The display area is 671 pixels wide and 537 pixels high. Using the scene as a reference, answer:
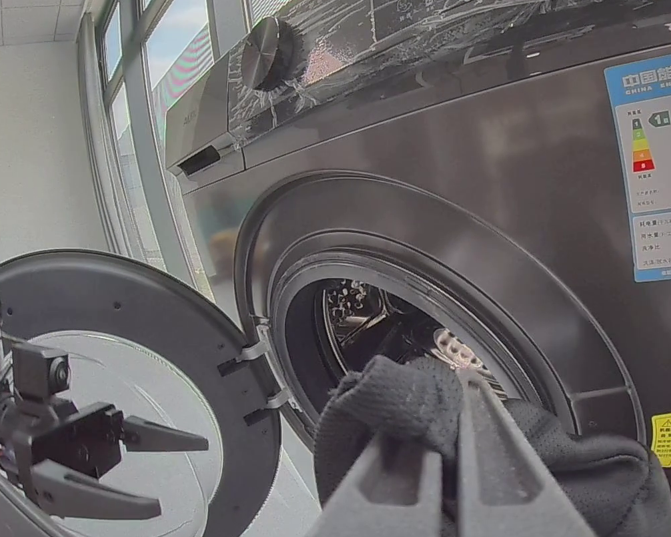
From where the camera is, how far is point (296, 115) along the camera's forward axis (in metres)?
0.249

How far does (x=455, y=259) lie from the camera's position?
215mm

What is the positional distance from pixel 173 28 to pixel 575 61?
2.398m

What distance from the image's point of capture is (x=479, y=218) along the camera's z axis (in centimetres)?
18.3

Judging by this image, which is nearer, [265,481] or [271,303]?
[271,303]

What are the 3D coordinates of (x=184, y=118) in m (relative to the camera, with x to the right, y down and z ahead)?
(-0.193, -0.171, 0.399)

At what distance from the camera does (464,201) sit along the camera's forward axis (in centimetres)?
18.5

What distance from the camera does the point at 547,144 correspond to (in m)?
0.138

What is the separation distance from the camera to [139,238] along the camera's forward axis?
10.123 ft

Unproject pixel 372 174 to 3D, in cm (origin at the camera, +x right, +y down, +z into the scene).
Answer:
(2.3, -6.2, 22.4)

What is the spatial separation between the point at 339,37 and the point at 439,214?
0.435 ft

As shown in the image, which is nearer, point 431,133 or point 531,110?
point 531,110

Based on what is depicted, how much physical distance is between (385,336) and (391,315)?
0.199 ft

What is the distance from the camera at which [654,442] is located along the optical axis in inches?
6.06

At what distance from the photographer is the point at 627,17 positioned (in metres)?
0.085

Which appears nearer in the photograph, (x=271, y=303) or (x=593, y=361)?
(x=593, y=361)

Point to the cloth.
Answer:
(599, 491)

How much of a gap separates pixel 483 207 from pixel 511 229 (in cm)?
2.1
